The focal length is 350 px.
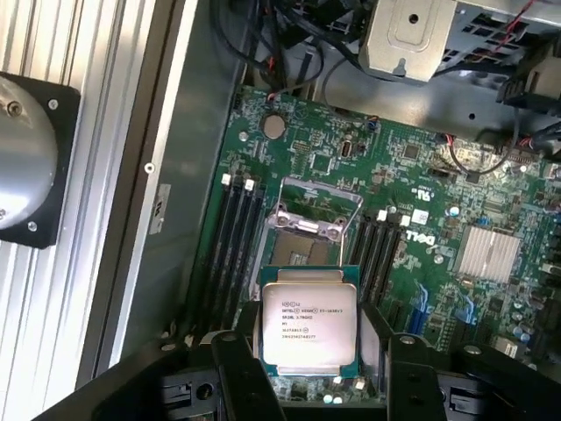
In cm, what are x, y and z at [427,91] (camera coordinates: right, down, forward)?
(13.2, -11.0, 30.7)

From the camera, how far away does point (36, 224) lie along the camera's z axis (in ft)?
1.08

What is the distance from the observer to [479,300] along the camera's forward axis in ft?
1.00

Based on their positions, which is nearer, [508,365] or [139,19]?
[508,365]

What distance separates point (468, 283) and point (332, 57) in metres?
0.24

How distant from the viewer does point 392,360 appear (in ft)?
0.30

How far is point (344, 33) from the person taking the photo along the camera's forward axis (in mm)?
288

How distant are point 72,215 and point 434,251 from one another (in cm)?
34.7

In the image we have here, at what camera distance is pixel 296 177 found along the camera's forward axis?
0.998 feet

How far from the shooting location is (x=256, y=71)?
1.036ft

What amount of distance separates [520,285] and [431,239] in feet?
0.29

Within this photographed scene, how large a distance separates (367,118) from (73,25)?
0.29 meters

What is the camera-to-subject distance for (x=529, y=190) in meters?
0.30

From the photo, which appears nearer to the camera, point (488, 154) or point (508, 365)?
point (508, 365)

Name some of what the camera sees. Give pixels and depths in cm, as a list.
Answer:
- cpu cover [316,210]: 30.6 cm

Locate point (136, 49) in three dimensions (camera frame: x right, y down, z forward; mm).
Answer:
(-137, -157, 325)

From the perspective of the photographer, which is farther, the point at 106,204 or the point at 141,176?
the point at 106,204

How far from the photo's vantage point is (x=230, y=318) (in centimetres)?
31.4
